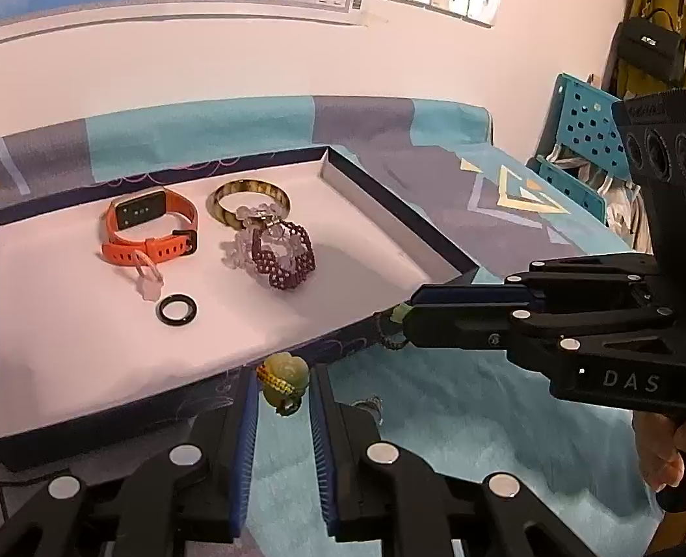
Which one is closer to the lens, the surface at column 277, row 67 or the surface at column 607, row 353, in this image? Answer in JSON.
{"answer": "surface at column 607, row 353"}
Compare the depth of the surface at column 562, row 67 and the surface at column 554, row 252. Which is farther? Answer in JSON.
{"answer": "surface at column 562, row 67"}
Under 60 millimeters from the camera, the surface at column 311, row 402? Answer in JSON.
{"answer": false}
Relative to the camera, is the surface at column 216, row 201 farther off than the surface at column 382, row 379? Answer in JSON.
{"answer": true}
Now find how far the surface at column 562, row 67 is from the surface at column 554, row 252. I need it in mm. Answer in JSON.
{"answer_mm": 657}
